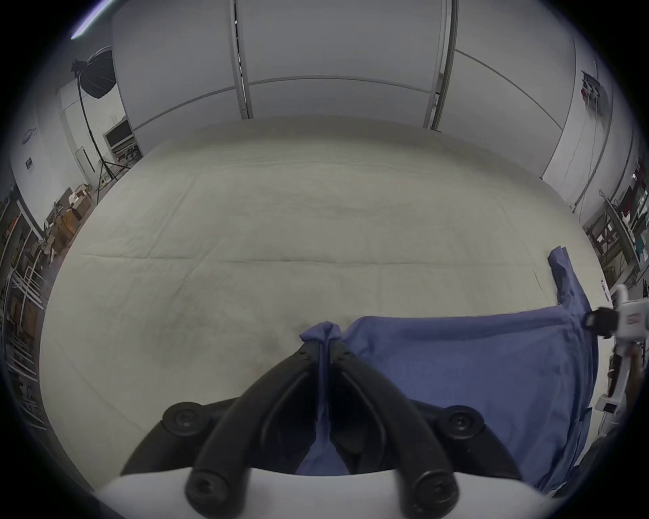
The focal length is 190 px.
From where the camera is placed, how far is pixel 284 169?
0.926 ft

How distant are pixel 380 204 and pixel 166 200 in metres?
0.348

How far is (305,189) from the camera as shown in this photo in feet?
0.817

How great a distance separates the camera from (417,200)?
0.797ft

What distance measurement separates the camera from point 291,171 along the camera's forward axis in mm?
276

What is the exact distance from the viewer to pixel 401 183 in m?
0.267

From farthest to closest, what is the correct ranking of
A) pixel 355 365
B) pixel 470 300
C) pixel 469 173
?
1. pixel 469 173
2. pixel 470 300
3. pixel 355 365

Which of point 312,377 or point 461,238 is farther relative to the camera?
point 461,238

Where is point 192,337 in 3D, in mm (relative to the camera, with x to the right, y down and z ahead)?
(-120, 70, 138)

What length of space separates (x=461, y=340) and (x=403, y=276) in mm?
84

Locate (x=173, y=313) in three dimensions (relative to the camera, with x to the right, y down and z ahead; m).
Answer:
(-0.150, 0.053, 0.148)

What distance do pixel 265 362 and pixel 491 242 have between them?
0.312m

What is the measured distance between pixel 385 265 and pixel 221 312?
0.529ft

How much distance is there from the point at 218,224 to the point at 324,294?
15.8cm

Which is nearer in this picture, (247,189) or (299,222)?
(299,222)

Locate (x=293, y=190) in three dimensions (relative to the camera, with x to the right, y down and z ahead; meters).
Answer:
(-0.042, -0.095, 0.248)

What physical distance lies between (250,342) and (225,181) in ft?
0.825

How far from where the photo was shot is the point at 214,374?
0.123 metres

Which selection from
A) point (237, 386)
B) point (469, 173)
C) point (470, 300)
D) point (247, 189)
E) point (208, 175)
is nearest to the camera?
point (237, 386)

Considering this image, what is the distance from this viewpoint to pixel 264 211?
224mm

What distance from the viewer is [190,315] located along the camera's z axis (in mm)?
149

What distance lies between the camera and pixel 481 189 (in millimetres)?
285

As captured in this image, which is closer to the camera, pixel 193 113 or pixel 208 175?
pixel 208 175
